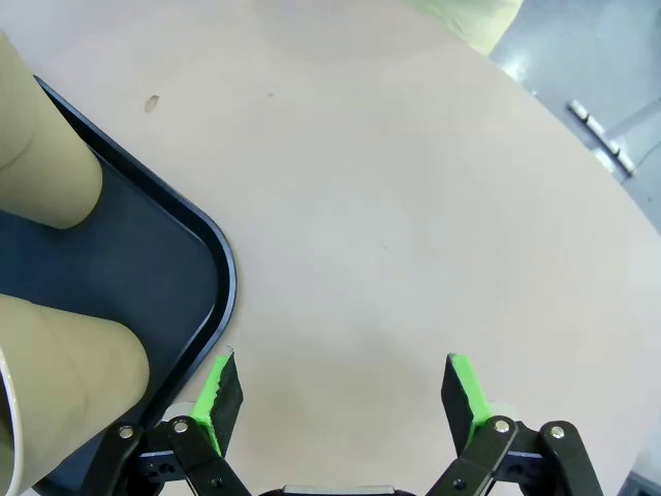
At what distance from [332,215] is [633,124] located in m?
2.099

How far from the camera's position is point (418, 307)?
10.22 inches

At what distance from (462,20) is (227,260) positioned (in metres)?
0.443

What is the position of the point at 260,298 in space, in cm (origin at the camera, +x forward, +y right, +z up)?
(24.7, -4.8, -2.6)

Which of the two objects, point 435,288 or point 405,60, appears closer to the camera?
point 435,288

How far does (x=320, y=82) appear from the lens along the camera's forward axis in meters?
0.279

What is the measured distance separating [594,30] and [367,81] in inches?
90.84

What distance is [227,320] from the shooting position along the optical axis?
23.5 centimetres

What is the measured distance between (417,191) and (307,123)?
9.8cm

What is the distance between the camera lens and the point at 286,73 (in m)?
0.277

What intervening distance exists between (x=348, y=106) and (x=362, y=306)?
0.153 metres

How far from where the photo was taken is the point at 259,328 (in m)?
0.244

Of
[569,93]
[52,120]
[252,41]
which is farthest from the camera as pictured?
[569,93]

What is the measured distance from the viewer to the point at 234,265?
24.1 centimetres

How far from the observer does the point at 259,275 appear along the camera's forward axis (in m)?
0.250

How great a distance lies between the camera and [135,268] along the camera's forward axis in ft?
0.778

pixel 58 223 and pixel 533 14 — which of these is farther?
pixel 533 14

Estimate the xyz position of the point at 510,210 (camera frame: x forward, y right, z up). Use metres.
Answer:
(0.282, 0.146, 0.039)

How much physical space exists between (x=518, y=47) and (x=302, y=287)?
1781mm

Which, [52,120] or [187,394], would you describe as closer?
[52,120]

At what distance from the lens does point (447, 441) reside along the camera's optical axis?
9.70 inches

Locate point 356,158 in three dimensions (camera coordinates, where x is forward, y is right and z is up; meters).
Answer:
(0.272, 0.018, 0.074)

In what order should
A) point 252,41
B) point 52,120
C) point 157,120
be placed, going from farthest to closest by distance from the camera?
1. point 252,41
2. point 157,120
3. point 52,120
